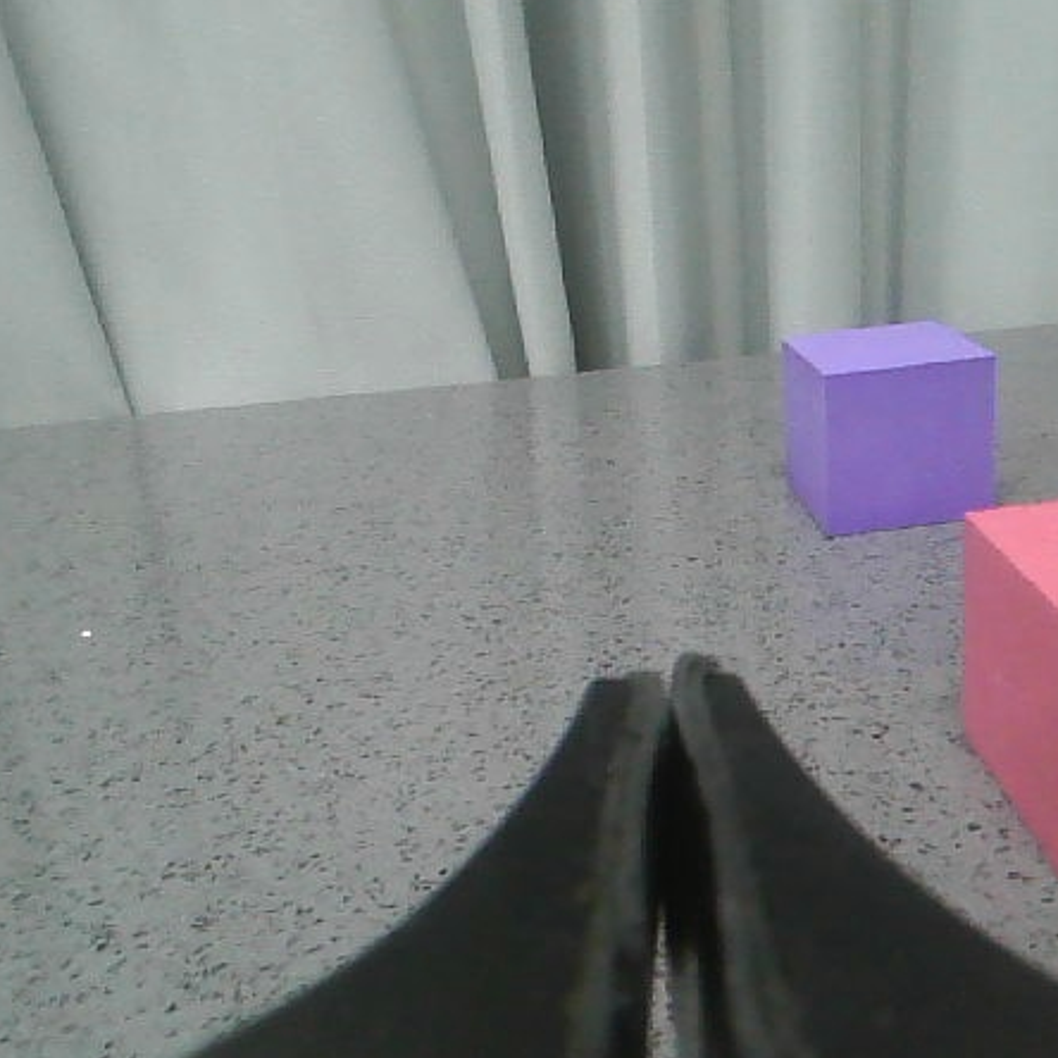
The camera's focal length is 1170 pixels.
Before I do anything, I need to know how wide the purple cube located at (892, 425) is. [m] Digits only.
0.075
